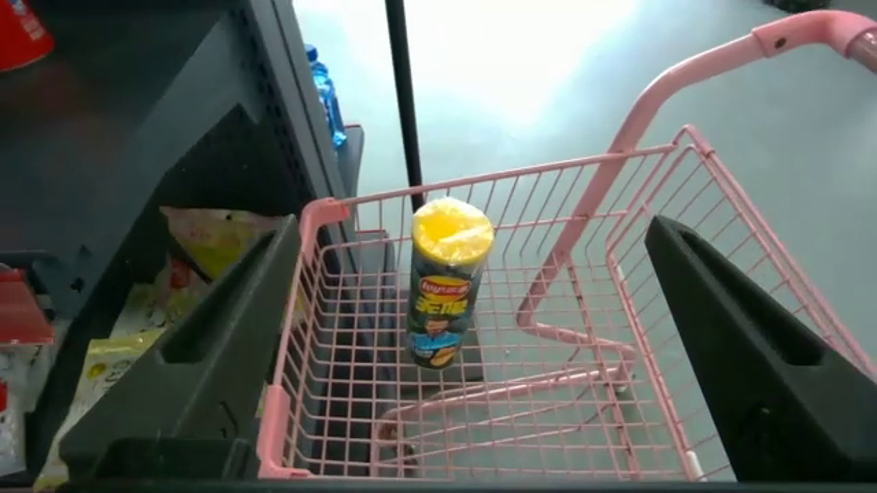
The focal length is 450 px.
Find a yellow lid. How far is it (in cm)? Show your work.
Position in the image: (452, 228)
Opposite edges: (413, 231), (492, 231)
Size in pixels = 492 - 413 = 79 px
Actual size ≈ 6.2 cm
Distance = focal length · actual size / size in pixels = 450 · 6.2 / 79 = 35.3 cm
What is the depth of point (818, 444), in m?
0.065
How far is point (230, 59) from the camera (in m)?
0.360
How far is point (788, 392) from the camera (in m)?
0.070
